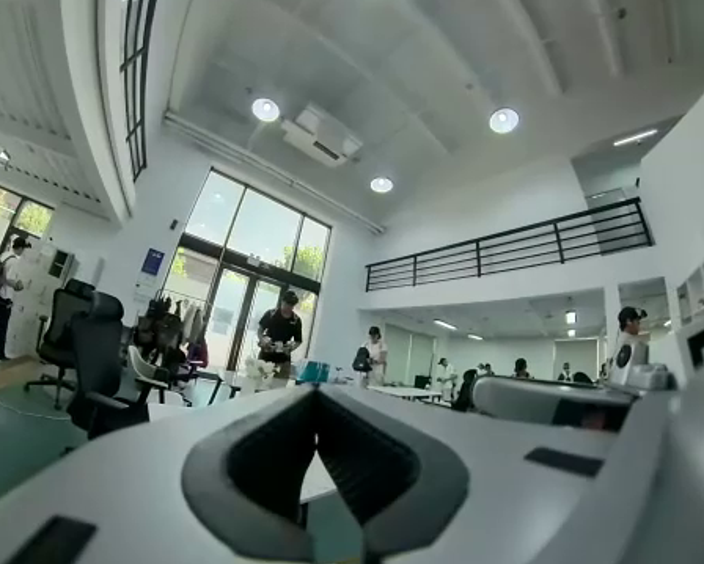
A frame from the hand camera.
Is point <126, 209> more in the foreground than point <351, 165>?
Yep.

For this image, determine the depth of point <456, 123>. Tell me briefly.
The depth is 4.24 m.

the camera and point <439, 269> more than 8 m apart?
Nope.

